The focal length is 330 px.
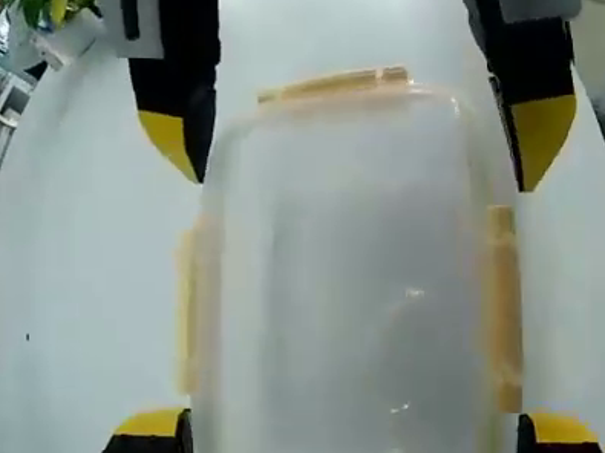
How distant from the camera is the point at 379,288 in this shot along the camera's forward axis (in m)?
0.164

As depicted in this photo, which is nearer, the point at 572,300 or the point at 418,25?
the point at 572,300

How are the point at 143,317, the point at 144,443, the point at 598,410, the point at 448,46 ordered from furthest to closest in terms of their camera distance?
the point at 143,317, the point at 448,46, the point at 598,410, the point at 144,443

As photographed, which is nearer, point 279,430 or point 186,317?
point 279,430

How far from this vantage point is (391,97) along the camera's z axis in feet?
0.650

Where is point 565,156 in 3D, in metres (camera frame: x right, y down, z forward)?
(0.154, -0.049, 0.145)

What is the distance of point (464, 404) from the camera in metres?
0.129

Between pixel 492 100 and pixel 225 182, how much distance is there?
18.8 centimetres

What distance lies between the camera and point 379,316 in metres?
0.160

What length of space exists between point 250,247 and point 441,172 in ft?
0.407

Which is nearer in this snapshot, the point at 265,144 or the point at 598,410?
the point at 598,410

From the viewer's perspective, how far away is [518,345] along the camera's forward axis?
0.420 feet

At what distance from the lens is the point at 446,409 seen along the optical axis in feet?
0.435

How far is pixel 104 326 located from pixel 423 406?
0.260 m

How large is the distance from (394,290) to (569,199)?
116mm

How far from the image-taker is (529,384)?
0.390 ft

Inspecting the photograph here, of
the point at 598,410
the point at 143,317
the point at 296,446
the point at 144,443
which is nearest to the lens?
the point at 144,443

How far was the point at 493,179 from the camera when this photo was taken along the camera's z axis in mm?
158

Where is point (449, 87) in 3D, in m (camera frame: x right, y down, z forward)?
(0.092, -0.095, 0.186)

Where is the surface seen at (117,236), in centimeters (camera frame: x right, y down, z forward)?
(-17.0, 0.4, 26.1)

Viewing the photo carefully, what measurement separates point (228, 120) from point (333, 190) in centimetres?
11.1

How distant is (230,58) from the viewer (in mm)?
277

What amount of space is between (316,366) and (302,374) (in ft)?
0.033
